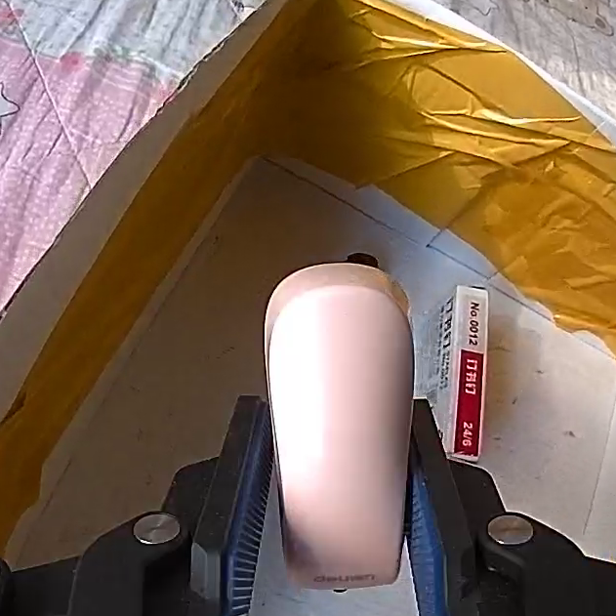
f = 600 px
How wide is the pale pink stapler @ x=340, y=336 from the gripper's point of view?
0.023 metres

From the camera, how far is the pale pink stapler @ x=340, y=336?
0.093 metres

